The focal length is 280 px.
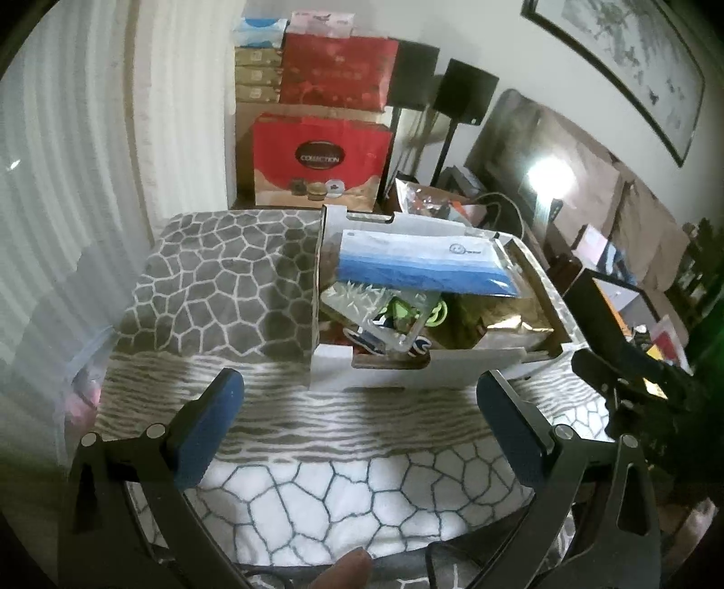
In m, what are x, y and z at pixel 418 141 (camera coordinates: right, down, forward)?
(0.247, -0.629, 1.024)

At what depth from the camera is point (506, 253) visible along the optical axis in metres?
0.318

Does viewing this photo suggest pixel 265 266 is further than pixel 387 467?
Yes

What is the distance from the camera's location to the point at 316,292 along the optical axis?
0.650 ft

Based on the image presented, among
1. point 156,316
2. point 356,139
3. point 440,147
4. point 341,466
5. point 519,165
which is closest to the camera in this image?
point 341,466

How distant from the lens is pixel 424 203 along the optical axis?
797 mm

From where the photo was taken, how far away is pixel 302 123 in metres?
0.534

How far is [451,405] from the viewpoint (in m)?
0.225

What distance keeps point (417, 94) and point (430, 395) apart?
0.796 meters

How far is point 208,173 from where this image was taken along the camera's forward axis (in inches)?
17.80

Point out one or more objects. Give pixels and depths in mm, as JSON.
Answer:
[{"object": "patterned blanket", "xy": [217, 290], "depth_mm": 266}, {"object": "blue-and-white packet", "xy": [421, 263], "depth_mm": 257}, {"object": "white cardboard box", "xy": [389, 375], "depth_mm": 195}]

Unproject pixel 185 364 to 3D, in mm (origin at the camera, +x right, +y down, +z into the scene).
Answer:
(-153, 62, 206)

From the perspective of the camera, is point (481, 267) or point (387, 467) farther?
point (481, 267)

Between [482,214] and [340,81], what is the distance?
587 millimetres

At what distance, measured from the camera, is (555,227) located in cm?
63.1

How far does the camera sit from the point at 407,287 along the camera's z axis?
0.232 metres

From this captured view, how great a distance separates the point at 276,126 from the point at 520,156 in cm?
86.4

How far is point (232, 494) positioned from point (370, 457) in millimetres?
107
